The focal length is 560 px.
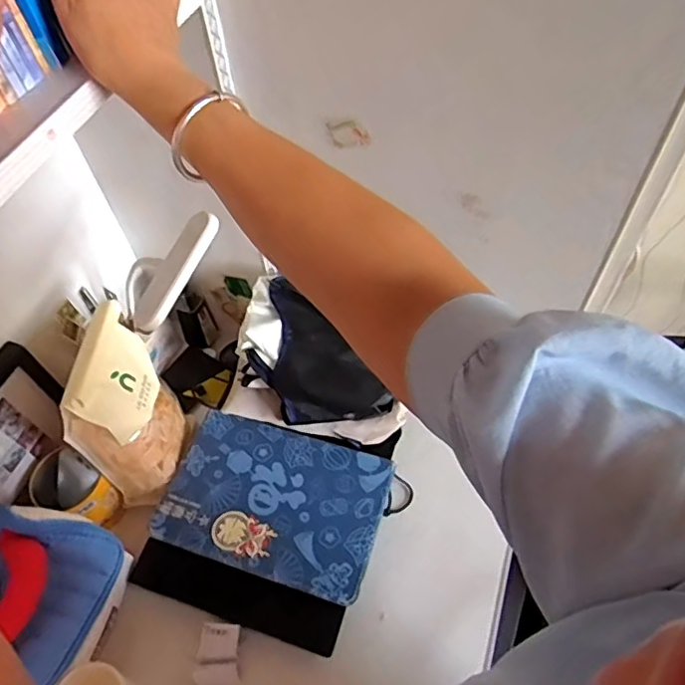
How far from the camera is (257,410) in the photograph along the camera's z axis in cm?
73.1

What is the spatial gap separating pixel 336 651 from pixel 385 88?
1.917 ft

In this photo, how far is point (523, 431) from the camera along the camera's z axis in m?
0.258

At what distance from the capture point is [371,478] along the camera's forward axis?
0.707 metres

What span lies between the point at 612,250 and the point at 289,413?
0.406m

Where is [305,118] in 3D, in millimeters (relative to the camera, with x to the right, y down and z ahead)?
(-36, -214, 536)

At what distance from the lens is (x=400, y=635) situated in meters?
0.645

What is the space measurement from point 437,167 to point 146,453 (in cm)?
46.3

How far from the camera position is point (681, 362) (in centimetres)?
25.5

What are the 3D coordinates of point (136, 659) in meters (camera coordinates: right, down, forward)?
(-0.230, 0.355, 0.628)

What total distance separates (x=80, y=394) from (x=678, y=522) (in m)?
0.536

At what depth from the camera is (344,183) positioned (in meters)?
0.339

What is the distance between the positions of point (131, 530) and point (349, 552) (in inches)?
11.30

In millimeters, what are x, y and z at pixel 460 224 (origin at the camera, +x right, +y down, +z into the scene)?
(121, -121, 575)

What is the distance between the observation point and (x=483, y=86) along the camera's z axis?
1.519 ft

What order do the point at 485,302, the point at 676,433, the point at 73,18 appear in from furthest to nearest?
the point at 73,18 → the point at 485,302 → the point at 676,433

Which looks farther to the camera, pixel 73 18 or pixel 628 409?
pixel 73 18

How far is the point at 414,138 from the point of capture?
1.708 ft

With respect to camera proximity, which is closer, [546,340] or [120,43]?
[546,340]

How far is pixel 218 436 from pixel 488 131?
1.628ft

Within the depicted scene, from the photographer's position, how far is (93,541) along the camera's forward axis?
23.86 inches

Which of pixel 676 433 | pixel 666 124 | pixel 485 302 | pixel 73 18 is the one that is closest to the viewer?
pixel 676 433

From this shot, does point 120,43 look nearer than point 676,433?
No
